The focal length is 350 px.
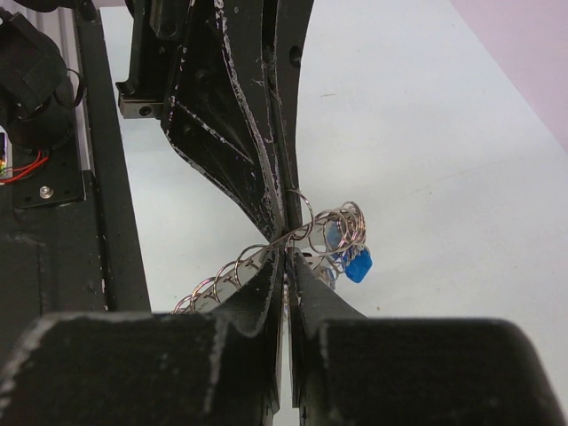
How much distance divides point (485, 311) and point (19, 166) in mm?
599

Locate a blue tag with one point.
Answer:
[358,264]

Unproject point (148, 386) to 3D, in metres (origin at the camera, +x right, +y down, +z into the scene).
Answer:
(-0.012, 0.015, 0.030)

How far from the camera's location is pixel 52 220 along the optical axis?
391 mm

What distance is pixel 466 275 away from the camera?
45.7 cm

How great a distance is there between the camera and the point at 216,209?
1.434 ft

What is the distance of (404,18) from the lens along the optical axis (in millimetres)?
694

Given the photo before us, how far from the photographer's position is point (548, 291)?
0.47m

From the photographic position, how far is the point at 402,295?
0.43 meters

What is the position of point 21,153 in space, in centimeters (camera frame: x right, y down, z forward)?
(-31.9, -7.3, 41.1)

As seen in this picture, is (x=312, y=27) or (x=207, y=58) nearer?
(x=207, y=58)

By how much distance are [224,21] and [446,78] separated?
0.62m

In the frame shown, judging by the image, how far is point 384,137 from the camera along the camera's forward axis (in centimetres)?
54.3

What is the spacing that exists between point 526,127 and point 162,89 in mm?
659

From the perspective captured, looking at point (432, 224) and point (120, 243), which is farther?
point (432, 224)

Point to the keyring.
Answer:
[232, 269]

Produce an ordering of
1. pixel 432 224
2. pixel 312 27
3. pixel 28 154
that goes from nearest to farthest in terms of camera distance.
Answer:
pixel 28 154
pixel 432 224
pixel 312 27

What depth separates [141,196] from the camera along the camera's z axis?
1.406 ft

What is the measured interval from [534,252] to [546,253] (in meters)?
0.02
